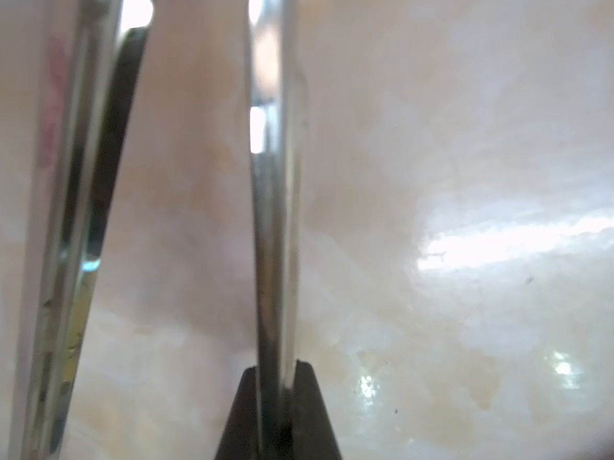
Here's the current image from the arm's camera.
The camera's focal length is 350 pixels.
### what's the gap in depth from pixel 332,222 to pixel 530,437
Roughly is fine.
Roughly 35 mm.

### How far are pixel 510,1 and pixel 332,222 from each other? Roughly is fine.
Roughly 48 mm.

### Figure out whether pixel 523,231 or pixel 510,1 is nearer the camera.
Pixel 510,1.

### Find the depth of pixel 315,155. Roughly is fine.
Roughly 72 mm.

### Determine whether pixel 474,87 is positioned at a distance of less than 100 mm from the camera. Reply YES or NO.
YES.

